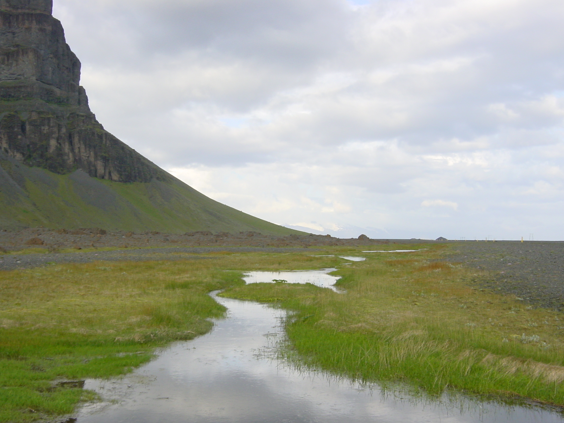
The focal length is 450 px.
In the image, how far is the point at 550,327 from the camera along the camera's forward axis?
68.4 ft

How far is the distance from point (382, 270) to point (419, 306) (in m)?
25.7

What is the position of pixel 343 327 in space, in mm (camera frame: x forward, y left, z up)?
(22193, -3048, -5765)

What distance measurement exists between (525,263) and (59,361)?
45.9 meters

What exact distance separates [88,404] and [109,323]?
9916mm

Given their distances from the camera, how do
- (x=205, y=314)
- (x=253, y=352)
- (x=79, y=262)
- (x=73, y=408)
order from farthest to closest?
(x=79, y=262)
(x=205, y=314)
(x=253, y=352)
(x=73, y=408)

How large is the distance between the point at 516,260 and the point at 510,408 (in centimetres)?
4288

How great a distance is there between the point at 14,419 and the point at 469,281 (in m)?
34.4

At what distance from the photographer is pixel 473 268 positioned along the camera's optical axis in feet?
156

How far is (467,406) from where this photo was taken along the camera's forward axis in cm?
1317

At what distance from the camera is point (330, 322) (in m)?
23.3

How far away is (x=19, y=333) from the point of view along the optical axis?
19121 mm

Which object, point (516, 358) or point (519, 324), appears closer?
point (516, 358)

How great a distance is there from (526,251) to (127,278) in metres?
57.9

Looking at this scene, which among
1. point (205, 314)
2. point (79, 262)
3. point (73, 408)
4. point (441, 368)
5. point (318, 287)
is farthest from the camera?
point (79, 262)

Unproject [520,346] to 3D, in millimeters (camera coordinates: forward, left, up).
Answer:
(17299, -9311, -5276)

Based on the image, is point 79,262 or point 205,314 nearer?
point 205,314

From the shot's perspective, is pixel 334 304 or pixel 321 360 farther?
pixel 334 304

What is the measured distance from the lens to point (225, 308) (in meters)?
29.3

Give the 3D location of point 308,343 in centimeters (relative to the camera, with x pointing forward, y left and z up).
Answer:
(1950, -114, -577)

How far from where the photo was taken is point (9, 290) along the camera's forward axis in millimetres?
29736

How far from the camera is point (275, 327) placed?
2391cm

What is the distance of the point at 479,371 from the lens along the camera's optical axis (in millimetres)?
15274
